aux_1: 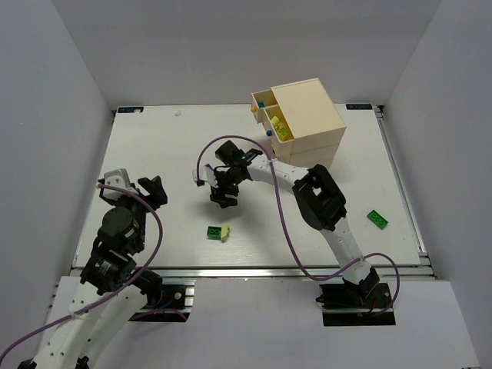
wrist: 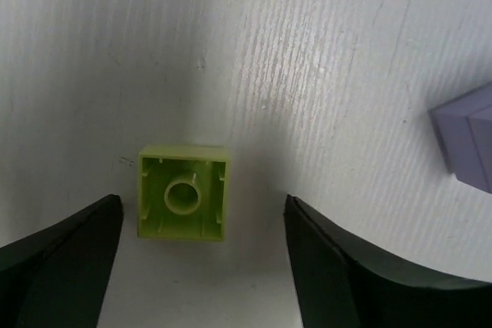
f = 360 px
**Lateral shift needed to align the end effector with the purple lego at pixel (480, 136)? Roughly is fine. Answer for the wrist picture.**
94 millimetres to the right

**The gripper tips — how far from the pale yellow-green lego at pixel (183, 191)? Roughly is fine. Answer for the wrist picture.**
17 millimetres

